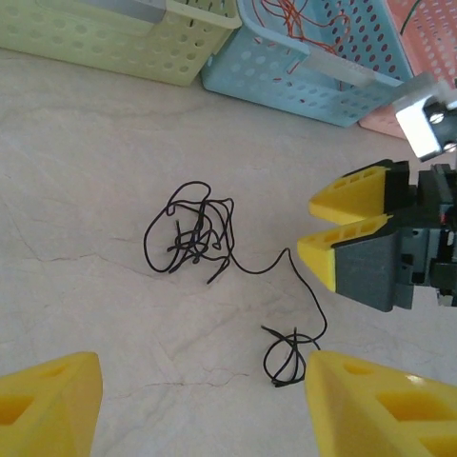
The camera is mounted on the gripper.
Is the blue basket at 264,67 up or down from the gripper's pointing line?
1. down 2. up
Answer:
2
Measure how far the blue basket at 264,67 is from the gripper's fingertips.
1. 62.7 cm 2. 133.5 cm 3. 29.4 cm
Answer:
3
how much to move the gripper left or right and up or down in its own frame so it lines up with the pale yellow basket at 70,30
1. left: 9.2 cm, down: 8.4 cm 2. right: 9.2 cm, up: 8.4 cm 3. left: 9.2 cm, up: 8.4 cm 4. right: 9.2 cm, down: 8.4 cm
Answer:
3
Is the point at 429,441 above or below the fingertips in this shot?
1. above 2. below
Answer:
2
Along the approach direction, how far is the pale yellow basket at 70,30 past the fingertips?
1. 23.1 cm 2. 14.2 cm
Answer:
1
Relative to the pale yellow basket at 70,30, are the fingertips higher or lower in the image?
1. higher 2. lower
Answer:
2
